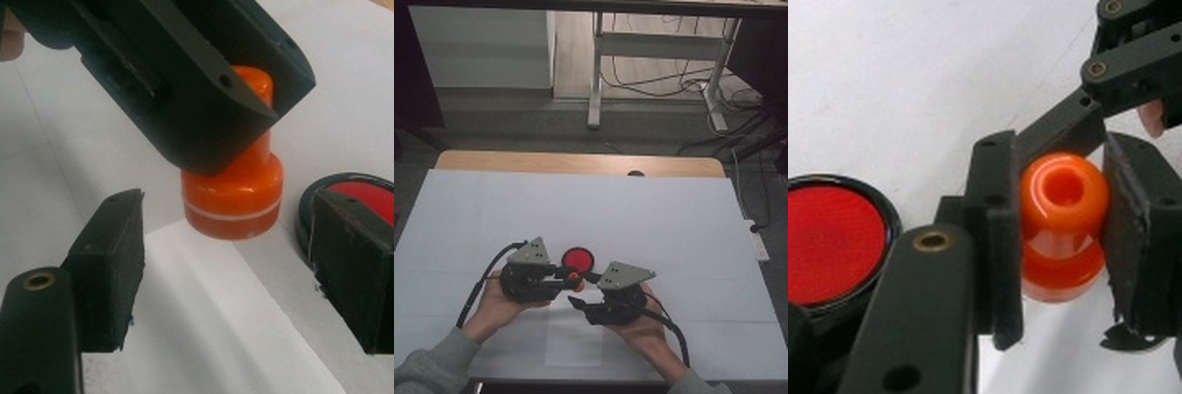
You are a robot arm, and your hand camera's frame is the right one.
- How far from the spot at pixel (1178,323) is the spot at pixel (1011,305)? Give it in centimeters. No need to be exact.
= 3
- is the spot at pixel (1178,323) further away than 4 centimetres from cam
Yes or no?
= Yes.
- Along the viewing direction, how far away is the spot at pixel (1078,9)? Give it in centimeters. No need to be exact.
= 34
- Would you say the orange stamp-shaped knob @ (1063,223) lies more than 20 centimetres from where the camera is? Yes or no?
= No.
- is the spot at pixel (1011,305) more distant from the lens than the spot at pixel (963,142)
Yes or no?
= No.
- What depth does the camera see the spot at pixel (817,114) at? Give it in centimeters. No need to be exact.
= 25
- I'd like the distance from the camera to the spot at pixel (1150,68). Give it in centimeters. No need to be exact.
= 13
